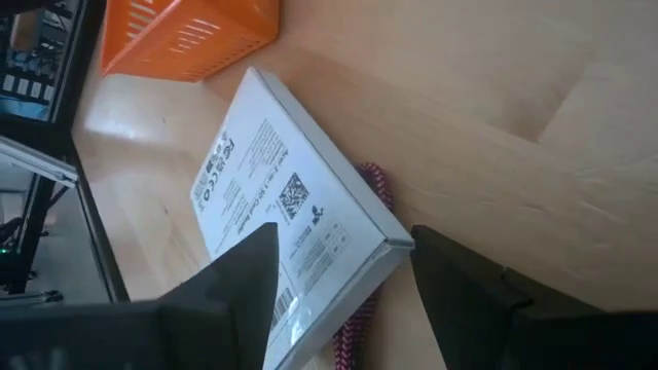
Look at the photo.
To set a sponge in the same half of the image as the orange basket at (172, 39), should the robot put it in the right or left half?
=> Left
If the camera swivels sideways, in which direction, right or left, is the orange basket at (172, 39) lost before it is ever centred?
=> Right
